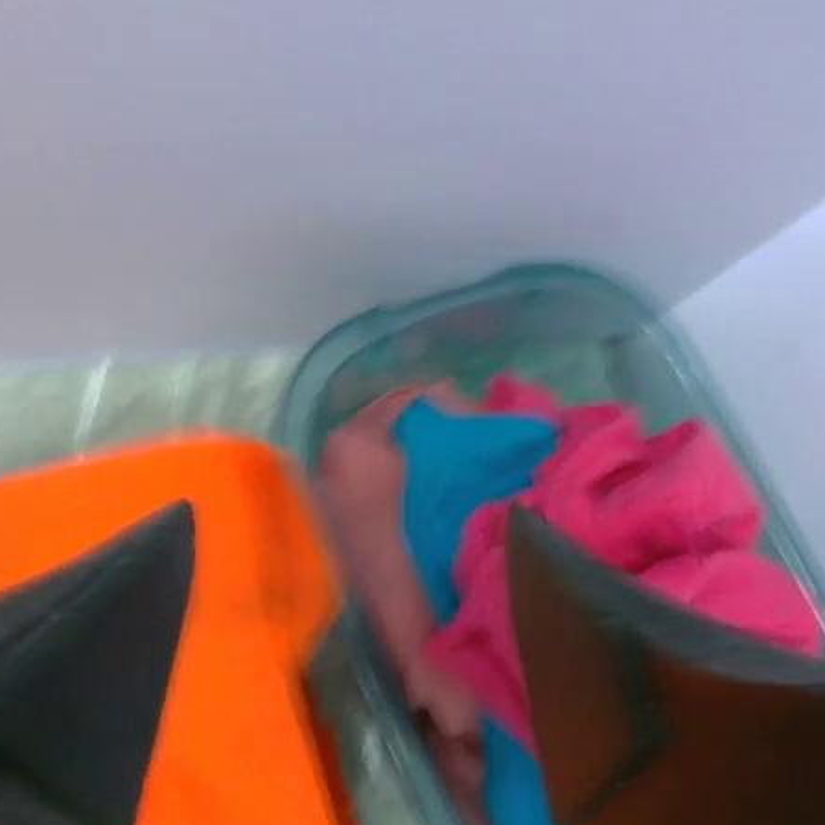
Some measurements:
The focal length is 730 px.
(1) fingers to the orange cloth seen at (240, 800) how far
Solution: Estimated at 9.2 in.
